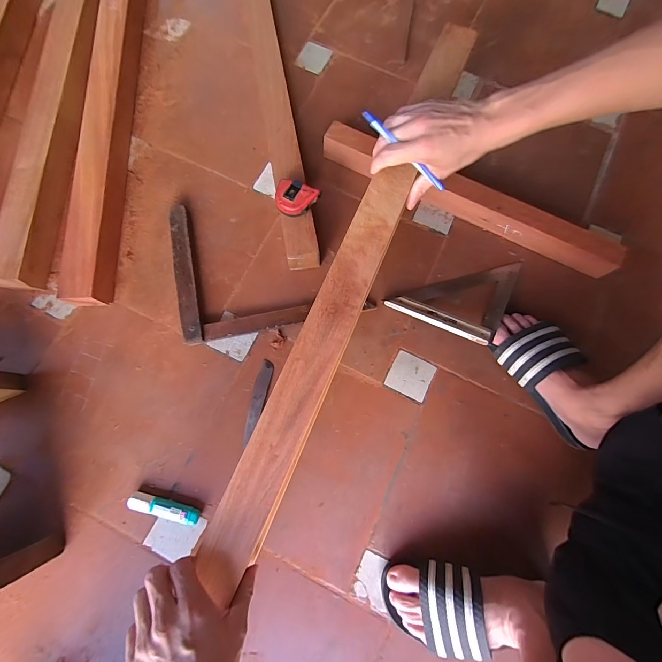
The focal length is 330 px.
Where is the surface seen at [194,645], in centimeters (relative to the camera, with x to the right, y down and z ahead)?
(-12.1, 27.9, 29.1)

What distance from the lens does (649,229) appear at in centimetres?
61.9

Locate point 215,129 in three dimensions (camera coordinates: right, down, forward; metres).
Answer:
(-0.233, -0.406, 0.661)

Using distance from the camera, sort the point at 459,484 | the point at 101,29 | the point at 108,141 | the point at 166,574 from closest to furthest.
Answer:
the point at 166,574, the point at 459,484, the point at 108,141, the point at 101,29

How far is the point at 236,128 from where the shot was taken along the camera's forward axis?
65.9 cm

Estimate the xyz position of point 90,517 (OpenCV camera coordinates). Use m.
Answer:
(-0.365, 0.283, 0.499)

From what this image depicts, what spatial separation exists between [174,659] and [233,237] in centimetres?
55.8

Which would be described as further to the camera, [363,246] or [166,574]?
[363,246]

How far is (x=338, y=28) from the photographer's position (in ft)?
2.380

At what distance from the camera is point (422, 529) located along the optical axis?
1.652ft

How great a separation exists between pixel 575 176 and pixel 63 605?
1176 millimetres

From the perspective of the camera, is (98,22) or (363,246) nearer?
(363,246)

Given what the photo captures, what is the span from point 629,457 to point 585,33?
0.937 m

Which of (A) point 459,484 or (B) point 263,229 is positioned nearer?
(A) point 459,484

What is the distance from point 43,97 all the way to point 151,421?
63.7cm

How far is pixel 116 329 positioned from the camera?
0.565m

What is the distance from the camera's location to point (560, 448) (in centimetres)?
52.1

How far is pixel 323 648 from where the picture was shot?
0.464 meters

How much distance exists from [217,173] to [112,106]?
0.201 m

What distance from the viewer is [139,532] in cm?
49.7

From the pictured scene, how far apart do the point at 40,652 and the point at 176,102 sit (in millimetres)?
939

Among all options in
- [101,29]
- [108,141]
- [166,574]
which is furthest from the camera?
[101,29]

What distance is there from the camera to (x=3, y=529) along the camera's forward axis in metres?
0.491
